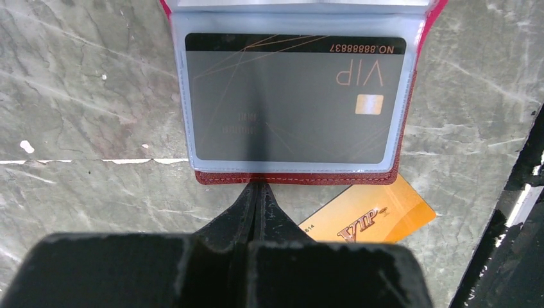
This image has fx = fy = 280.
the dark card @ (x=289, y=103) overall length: 86 millimeters
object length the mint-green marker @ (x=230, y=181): mint-green marker not visible
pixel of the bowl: not in frame
